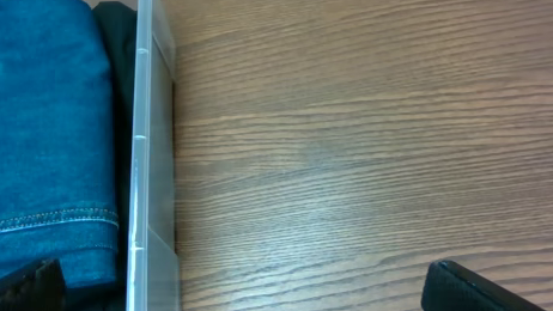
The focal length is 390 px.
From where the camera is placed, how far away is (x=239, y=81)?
0.452 meters

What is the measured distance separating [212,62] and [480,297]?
0.429 metres

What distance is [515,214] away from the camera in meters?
0.369

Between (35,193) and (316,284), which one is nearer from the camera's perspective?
(35,193)

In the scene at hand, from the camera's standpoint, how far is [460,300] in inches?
3.33

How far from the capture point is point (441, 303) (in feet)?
0.304

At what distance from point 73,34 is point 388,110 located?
1.071 feet

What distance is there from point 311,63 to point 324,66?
0.61 inches

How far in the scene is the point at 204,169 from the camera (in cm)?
41.1

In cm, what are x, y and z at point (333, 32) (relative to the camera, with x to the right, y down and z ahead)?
(6.8, -14.8, 46.8)

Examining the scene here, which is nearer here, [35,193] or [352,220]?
[35,193]

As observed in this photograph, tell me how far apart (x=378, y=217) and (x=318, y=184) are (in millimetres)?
63

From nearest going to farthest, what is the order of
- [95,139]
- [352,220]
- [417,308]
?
[95,139], [417,308], [352,220]

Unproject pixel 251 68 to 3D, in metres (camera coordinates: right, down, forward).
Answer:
(-0.030, -0.103, 0.457)

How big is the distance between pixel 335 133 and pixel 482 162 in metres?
0.141

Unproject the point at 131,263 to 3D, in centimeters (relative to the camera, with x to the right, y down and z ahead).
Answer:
(-9.6, 7.1, 25.1)

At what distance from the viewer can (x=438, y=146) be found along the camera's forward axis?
40.0 centimetres

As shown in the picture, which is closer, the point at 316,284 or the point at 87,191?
the point at 87,191

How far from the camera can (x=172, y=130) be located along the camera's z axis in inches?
17.06

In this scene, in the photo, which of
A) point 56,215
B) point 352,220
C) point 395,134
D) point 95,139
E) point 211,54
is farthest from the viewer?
point 211,54

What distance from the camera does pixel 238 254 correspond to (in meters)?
0.374

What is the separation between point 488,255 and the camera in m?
0.357

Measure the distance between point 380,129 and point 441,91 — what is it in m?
0.079
